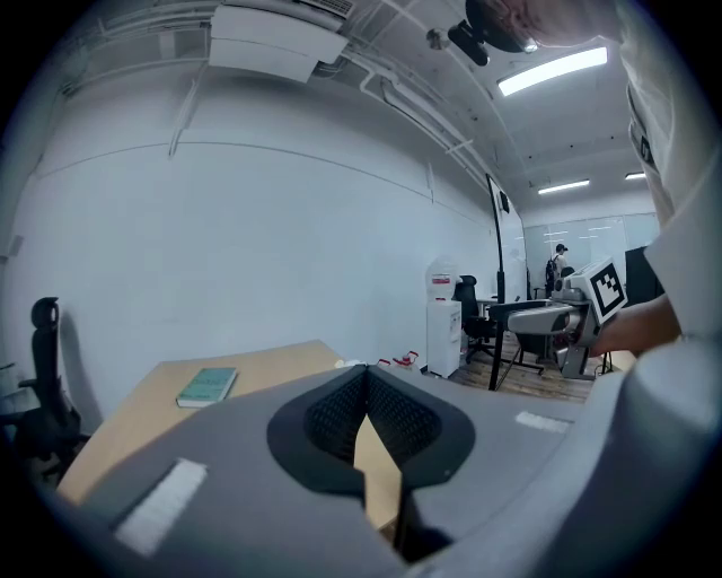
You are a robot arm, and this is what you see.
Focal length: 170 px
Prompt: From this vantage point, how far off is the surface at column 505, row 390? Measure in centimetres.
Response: 119.2

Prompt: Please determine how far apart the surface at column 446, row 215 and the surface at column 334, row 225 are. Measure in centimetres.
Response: 172.3

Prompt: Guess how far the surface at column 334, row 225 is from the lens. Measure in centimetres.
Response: 121.1

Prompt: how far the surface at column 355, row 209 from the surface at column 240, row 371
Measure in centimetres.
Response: 131.8

